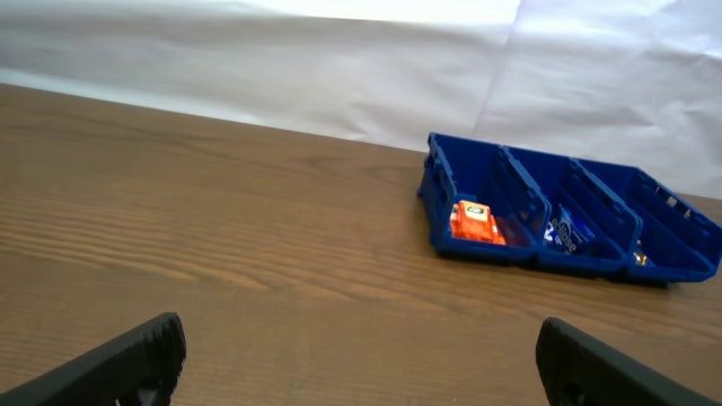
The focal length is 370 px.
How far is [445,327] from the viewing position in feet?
1.024

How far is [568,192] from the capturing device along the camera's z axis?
469 millimetres

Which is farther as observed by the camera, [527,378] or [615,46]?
[615,46]

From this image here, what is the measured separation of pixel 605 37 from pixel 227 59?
1.791ft

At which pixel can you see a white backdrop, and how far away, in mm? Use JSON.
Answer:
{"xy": [337, 56], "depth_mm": 534}

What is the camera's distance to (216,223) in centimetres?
37.7

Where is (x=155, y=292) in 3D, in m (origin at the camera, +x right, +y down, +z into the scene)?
(-0.159, 0.071, 0.293)

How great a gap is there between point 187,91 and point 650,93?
714mm

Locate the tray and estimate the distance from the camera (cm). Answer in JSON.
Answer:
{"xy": [495, 169], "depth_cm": 46.7}

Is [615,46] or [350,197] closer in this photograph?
[350,197]

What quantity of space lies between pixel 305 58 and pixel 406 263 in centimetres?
34.4

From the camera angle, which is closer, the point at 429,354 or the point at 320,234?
the point at 429,354

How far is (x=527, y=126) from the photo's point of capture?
0.584 metres

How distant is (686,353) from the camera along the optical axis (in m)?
0.334

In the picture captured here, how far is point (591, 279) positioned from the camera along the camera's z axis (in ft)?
1.317

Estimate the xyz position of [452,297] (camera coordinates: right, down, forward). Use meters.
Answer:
(0.094, 0.088, 0.344)

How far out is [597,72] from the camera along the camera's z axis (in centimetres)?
53.7

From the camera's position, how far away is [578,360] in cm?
7.5

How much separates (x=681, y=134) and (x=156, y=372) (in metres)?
0.783
